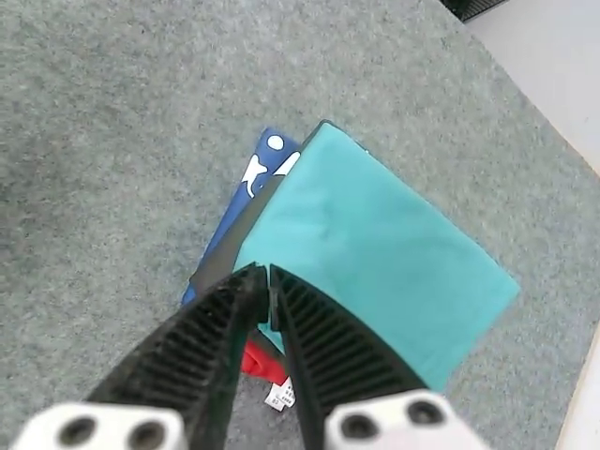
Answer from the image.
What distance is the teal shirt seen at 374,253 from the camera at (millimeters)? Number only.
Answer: 267
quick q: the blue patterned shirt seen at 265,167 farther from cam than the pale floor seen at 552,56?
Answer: No
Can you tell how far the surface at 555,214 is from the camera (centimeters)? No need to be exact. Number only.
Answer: 44
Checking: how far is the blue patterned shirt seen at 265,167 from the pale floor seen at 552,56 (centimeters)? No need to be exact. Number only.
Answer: 67
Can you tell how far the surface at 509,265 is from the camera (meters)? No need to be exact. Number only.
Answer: 0.41
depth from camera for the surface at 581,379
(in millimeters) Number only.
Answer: 453
